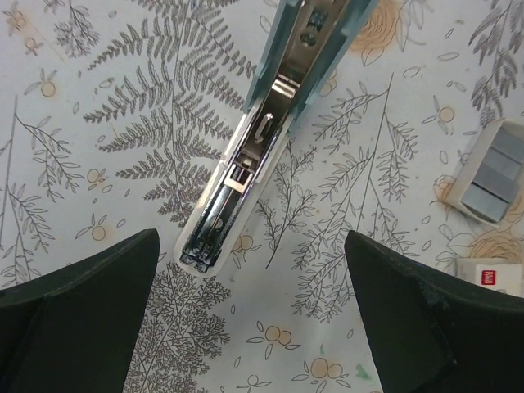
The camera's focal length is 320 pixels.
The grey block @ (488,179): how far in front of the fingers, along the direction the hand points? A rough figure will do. It's 0.04m.
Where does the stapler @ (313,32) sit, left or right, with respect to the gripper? From what I can see, right.
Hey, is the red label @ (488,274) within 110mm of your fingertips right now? no
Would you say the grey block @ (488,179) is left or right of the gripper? Should be right.
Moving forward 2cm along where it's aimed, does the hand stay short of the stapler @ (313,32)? yes
